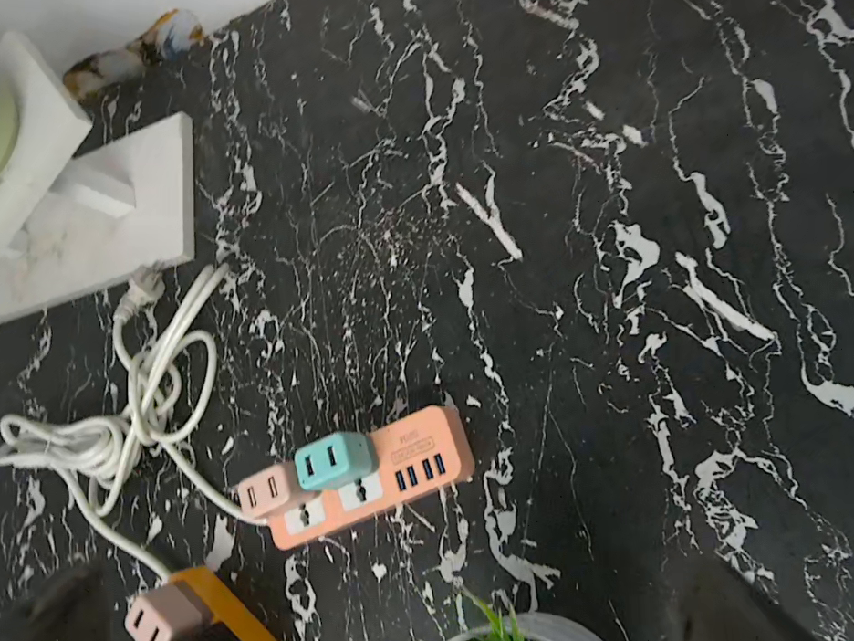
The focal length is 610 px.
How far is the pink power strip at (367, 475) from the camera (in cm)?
43.5
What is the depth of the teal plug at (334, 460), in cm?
40.7
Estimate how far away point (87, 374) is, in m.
0.629
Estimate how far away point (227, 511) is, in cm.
51.7
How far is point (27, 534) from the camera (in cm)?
61.0
